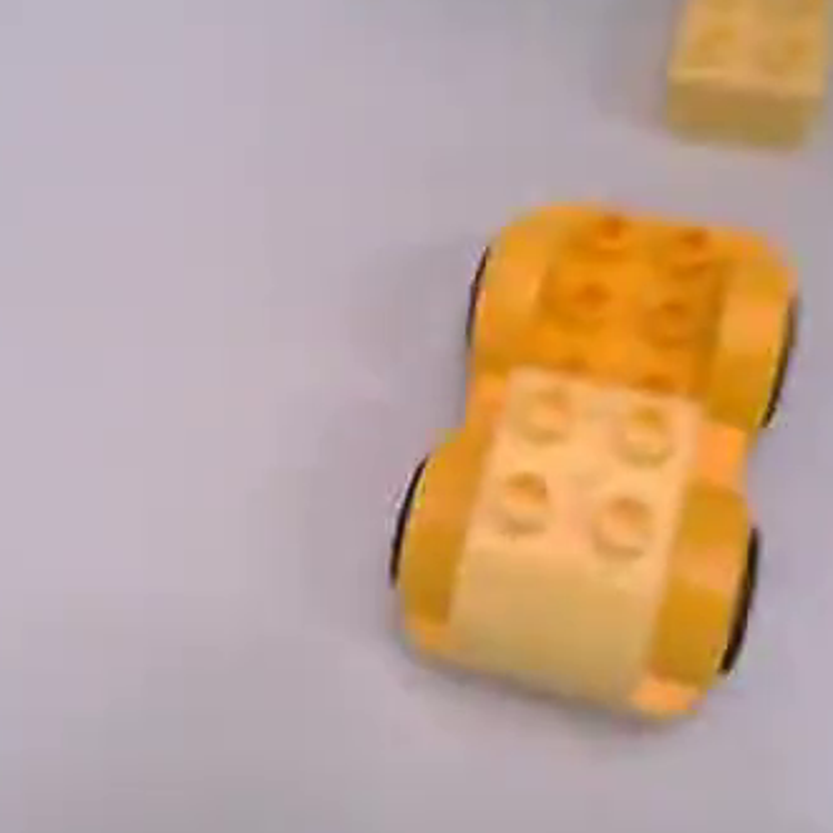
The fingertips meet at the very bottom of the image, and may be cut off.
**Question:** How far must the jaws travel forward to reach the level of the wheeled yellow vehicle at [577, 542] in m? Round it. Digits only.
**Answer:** 0.06

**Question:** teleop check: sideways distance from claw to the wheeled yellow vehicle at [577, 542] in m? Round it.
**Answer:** 0.03 right

